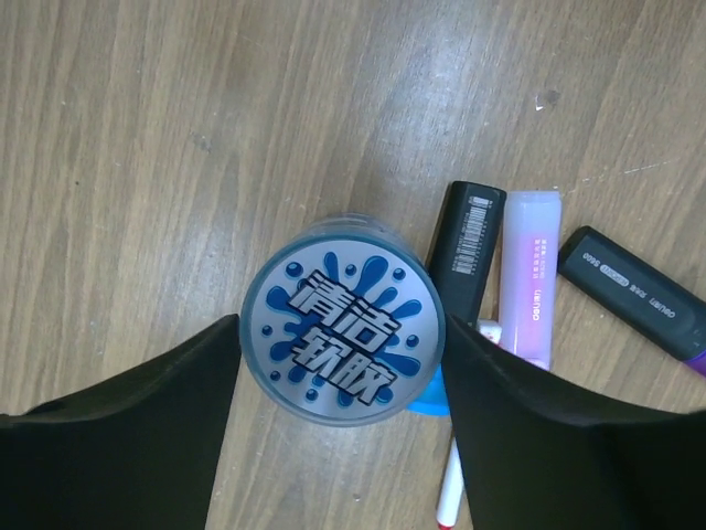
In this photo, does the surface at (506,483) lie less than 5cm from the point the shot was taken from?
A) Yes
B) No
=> B
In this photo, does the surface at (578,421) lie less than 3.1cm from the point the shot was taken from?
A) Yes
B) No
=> B
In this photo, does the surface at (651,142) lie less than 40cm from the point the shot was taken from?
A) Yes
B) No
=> A
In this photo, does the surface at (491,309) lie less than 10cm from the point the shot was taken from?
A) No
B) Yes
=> A
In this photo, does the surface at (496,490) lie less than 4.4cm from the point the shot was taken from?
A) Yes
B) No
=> B
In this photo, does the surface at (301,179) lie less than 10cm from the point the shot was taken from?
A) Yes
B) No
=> B
